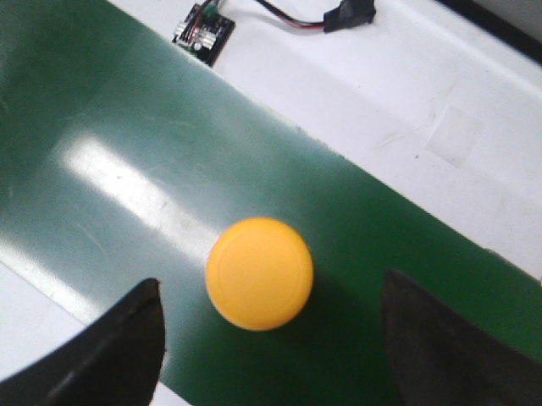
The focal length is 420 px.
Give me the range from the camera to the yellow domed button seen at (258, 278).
6 in

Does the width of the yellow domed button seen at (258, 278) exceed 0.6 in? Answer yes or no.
Yes

